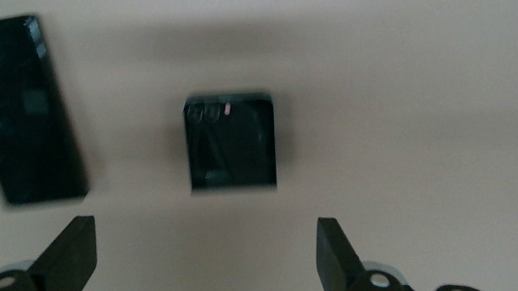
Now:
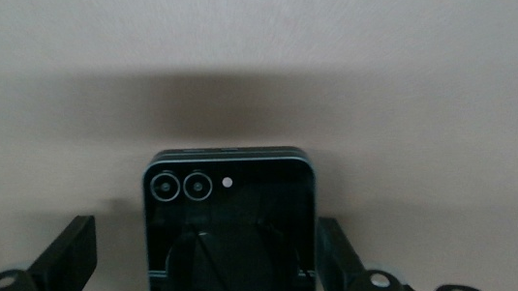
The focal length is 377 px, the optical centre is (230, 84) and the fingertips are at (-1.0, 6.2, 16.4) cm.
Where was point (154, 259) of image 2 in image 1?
[192, 156]
